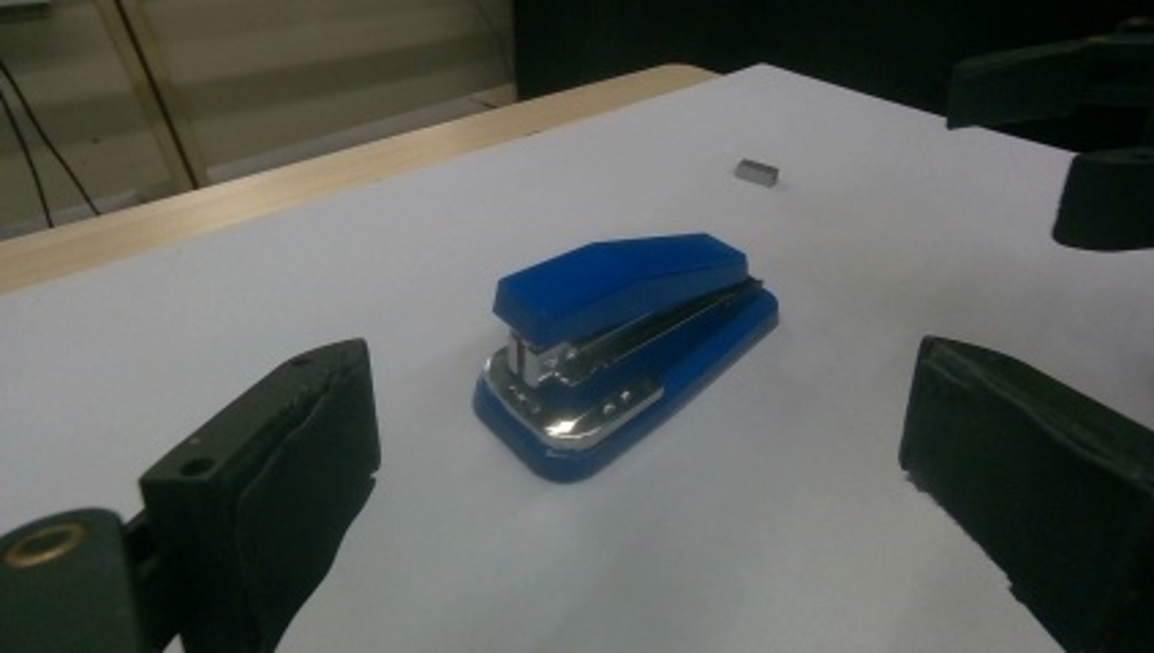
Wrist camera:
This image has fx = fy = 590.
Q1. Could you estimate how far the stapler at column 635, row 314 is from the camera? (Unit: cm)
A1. 19.7 centimetres

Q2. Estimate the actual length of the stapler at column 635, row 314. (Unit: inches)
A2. 4.4 inches

